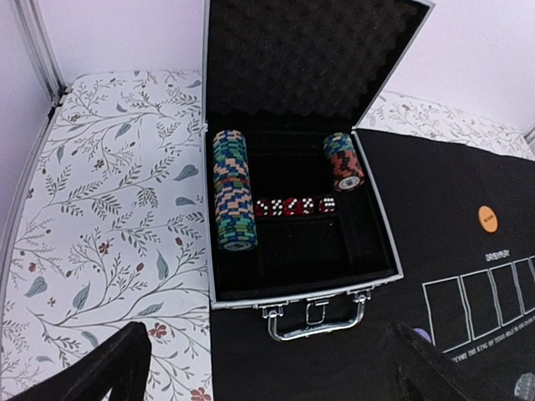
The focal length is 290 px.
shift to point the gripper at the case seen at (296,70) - 3.2 centimeters right / 8.7 centimeters up.
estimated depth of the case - 28.2 centimeters.
